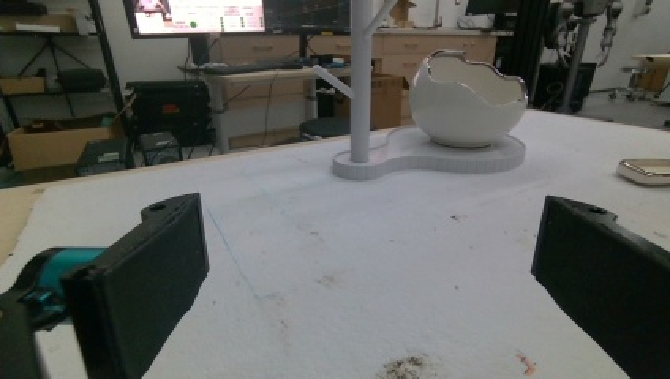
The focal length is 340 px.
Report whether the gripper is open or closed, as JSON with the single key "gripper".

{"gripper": "open"}

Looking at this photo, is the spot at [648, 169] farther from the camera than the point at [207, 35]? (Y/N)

N.

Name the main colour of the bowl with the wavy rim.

White

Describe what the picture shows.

Two dark gripper fingers reach over a white-covered table holding a white bowl with a wavy metallic rim on a pale stand with a branched post, with desks, monitors and boxes in the room behind.

